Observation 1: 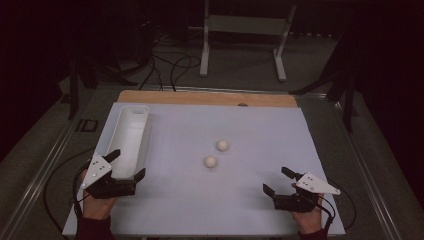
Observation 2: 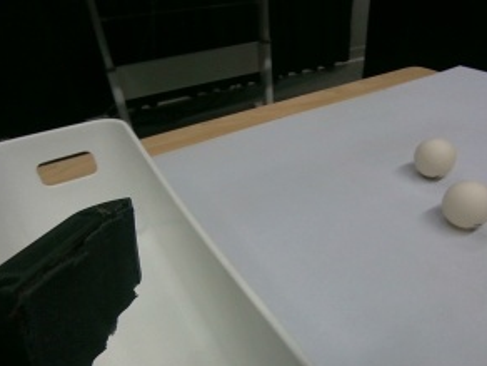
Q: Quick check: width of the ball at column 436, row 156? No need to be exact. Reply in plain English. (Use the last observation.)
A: About 39 mm, judging by the image.
